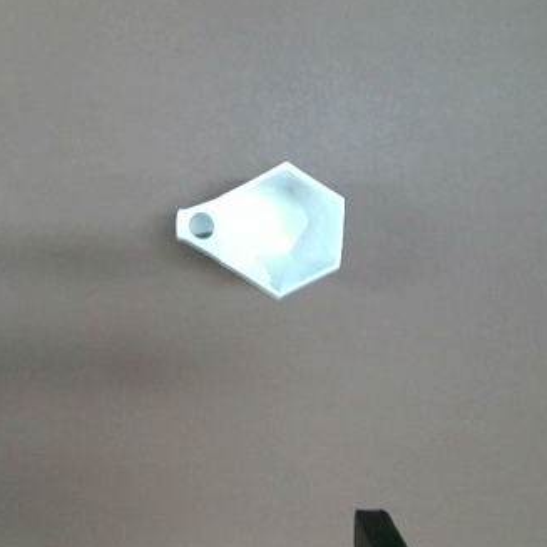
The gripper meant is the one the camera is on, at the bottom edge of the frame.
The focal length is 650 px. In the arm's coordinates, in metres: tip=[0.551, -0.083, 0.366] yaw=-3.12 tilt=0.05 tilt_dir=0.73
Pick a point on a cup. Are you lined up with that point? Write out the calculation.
Cup: at (271, 226)
Spot straight below the gripper: (210, 293)
Offset right in the image: about 0.048 m
Offset up in the image: about 0.056 m
Image right, in the arm's axes = (cos(yaw), sin(yaw)) = (cos(-3.12), sin(-3.12)) = (-1.000, -0.022)
Image up, in the arm's axes = (-sin(yaw), cos(yaw)) = (0.022, -1.000)
Move = offset right * image right + offset up * image up = 0.048 * (-1.000, -0.022) + 0.056 * (0.022, -1.000) = (-0.047, -0.057) m
New position = tip + move = (0.551, -0.083) + (-0.047, -0.057) = (0.504, -0.140) m
Distance to move = sqrt((-0.047)^2 + (-0.057)^2) = 0.074 m
Lined up (within 0.02 m)? 0.074 >= 0.02, so no
